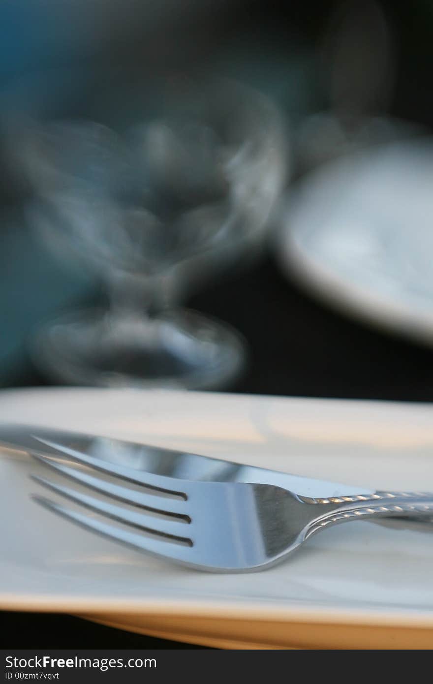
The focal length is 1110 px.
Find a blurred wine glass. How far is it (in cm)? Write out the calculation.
Position in the image: (154, 227)
Opposite edges: (110, 383), (193, 85)
Size in the image = √((193 - 110)² + (383 - 85)²) = 309 px
True size ≈ 11.3 cm
Depth = focal length × true size / size in the image = 1110 × 11.3 / 309 = 40.6 cm
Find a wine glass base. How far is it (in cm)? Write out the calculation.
Position in the image: (139, 350)
Opposite edges: (34, 346), (243, 354)
Size in the image = √((243 - 34)² + (354 - 346)²) = 209 px
True size ≈ 7.6 cm
Depth = focal length × true size / size in the image = 1110 × 7.6 / 209 = 40.4 cm
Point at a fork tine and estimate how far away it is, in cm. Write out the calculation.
Position in the image: (119, 534)
Opposite edges: (32, 497), (188, 559)
Size in the image = √((188 - 32)² + (559 - 497)²) = 168 px
True size ≈ 4.2 cm
Depth = focal length × true size / size in the image = 1110 × 4.2 / 168 = 27.8 cm
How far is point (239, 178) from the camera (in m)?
0.408
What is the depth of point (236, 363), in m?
0.389
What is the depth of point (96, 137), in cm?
40.8
